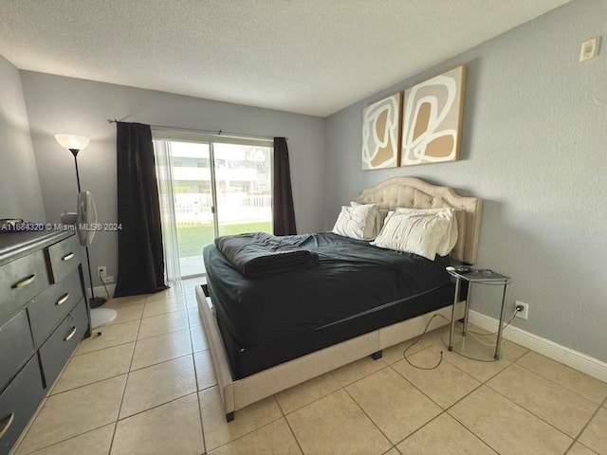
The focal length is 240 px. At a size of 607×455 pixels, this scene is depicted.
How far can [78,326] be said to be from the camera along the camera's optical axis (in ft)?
6.17

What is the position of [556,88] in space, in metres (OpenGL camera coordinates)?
(1.72, 0.95, -1.64)

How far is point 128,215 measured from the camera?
9.23 ft

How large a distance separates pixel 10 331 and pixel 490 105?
3376mm

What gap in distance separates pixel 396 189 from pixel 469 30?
1.41 meters

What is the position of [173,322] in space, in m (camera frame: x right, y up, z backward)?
(-1.24, -0.90, -2.29)

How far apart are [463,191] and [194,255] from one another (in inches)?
133

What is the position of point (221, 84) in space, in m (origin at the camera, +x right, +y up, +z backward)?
(-0.92, 1.60, -2.71)

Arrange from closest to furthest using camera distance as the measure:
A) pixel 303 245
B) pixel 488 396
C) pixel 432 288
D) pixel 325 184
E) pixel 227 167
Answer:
pixel 488 396 < pixel 432 288 < pixel 303 245 < pixel 227 167 < pixel 325 184

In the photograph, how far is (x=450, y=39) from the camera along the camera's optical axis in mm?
1940

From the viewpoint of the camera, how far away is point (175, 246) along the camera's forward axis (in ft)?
10.5

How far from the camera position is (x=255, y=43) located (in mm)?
1972

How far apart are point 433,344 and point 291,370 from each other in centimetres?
122

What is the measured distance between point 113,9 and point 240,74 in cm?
108

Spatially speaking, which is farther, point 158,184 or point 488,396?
point 158,184

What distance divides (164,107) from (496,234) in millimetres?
3741

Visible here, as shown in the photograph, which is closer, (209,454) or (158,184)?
(209,454)

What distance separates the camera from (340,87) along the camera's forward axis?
9.36 feet

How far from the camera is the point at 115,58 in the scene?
7.08ft

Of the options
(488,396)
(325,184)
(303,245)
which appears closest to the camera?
(488,396)

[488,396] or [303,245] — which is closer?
[488,396]

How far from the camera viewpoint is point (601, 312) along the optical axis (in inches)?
60.7

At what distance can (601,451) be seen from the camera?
44.0 inches
